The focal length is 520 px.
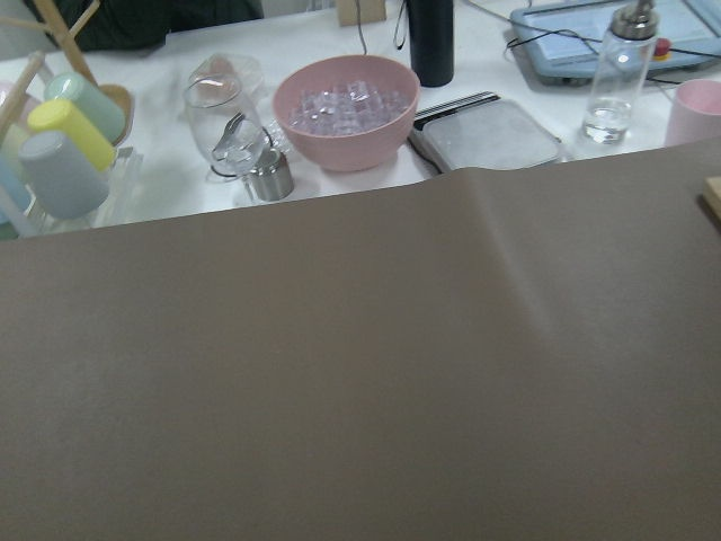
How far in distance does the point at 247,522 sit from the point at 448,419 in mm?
158

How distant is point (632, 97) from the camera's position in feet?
2.166

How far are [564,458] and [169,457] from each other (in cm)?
28.5

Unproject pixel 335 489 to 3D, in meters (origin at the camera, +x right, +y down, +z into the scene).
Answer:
(-0.018, 0.150, 0.363)

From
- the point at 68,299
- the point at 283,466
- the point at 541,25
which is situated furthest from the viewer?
the point at 541,25

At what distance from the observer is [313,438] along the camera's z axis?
1.271 ft

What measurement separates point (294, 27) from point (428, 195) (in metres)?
0.682

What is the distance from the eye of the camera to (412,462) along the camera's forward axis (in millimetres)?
369

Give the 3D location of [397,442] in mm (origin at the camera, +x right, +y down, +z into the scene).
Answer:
(26, 122, 379)

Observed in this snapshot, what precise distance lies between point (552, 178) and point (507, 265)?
0.415ft

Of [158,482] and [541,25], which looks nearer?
[158,482]

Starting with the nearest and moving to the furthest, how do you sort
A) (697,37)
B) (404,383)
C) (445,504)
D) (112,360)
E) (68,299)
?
(445,504)
(404,383)
(112,360)
(68,299)
(697,37)

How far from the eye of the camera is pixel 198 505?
36.7 centimetres

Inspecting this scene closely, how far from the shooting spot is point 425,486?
35.8 centimetres

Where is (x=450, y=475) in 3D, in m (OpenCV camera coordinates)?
(0.061, 0.139, 0.361)

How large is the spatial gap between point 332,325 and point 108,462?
0.201 meters

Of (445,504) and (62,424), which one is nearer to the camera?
(445,504)

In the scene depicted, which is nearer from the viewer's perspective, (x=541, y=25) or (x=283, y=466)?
(x=283, y=466)

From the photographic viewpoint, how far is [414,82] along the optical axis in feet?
2.253

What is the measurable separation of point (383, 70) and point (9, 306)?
0.536 meters

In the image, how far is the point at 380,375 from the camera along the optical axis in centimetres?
41.4

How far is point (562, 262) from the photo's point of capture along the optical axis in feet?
1.522

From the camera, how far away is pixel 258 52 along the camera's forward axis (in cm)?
99.0
